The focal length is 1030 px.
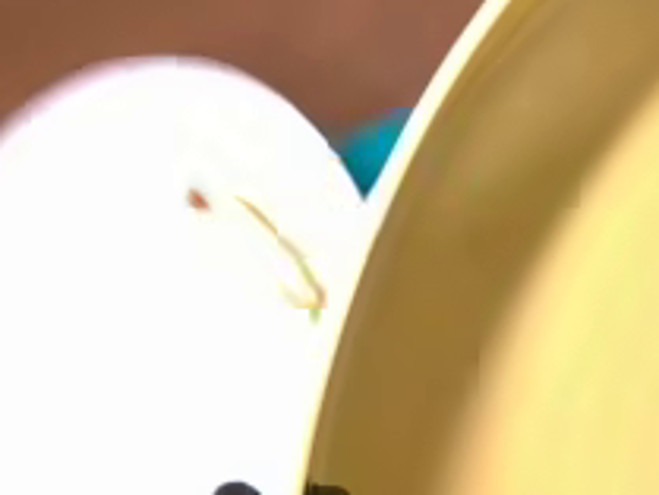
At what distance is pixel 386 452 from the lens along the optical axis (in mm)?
106

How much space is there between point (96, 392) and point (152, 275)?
0.151 feet

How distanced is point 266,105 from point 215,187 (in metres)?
0.04

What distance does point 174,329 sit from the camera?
14.03 inches

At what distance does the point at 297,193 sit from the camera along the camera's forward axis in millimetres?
327

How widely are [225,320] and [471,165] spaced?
0.25 m

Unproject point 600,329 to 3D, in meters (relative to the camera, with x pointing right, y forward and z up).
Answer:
(0.028, 0.110, -0.008)

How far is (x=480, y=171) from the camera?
10.1 cm

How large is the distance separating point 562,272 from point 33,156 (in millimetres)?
305

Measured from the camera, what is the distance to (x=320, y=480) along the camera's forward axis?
0.10 m

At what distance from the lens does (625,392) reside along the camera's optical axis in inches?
4.43

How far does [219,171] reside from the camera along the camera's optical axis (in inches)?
13.67

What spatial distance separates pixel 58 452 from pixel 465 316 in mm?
291

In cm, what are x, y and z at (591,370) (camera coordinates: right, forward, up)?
(2.7, 11.1, -1.3)

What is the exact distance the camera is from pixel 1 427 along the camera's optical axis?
1.229 feet

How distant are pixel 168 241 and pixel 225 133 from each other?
5.0cm

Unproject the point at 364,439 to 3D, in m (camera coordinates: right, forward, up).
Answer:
(0.003, 0.104, -0.019)

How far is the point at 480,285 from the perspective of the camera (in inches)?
4.12
